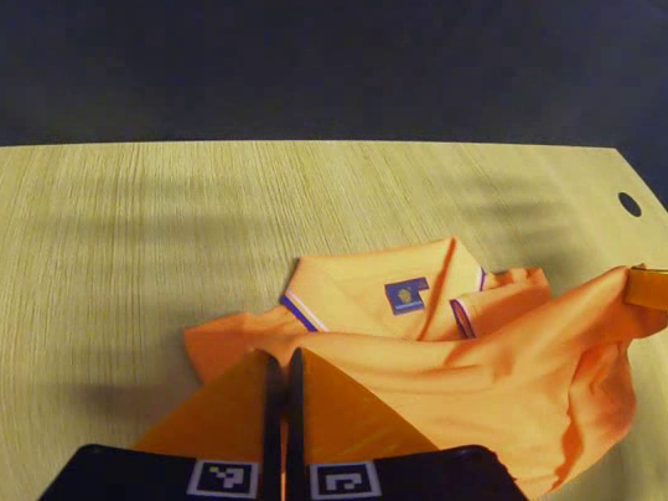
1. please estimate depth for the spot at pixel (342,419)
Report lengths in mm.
About 104 millimeters
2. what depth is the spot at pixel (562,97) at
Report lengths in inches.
About 17.5 inches
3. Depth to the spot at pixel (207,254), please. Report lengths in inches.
About 12.0 inches
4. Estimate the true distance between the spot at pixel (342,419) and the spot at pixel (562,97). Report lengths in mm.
About 542 millimeters
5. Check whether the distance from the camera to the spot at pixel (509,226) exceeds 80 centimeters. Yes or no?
No
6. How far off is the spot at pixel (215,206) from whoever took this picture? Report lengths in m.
About 0.336 meters
